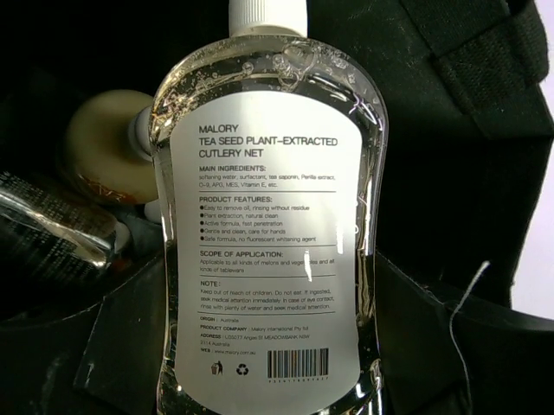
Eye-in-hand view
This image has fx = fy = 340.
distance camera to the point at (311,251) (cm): 10.5
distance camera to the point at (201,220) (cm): 10.7
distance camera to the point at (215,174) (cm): 10.4
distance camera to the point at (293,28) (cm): 11.5
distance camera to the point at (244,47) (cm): 10.6
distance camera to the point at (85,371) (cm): 7.5
